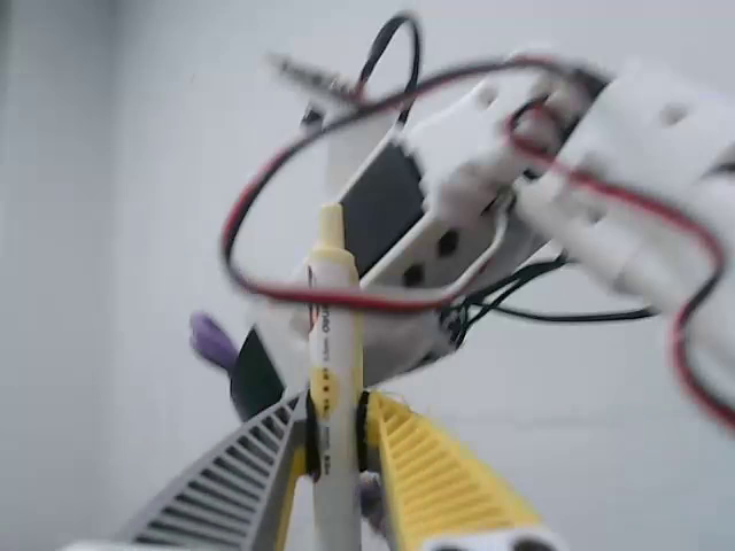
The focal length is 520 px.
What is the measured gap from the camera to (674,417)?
0.576 meters

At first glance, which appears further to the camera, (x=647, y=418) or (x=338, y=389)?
(x=647, y=418)

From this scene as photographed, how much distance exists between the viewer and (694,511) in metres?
0.551

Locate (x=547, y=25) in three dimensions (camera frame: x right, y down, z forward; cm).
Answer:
(26.7, -34.1, 73.1)

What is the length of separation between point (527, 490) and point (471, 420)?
4.48 inches

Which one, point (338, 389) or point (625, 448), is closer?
point (338, 389)

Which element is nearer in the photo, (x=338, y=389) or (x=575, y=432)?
(x=338, y=389)

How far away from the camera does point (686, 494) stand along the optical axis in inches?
22.02

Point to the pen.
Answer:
[331,346]

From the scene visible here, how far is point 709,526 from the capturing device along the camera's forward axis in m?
0.539

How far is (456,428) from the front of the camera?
2.513 feet

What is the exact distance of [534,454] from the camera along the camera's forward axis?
2.240 feet

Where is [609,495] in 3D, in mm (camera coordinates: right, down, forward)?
(297, 264, 614)

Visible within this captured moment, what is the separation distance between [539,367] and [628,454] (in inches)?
5.50

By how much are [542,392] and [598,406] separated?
71 millimetres

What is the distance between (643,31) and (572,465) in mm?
545

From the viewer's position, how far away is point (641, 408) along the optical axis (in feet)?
1.966

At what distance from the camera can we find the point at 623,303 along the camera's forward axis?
2.075 feet
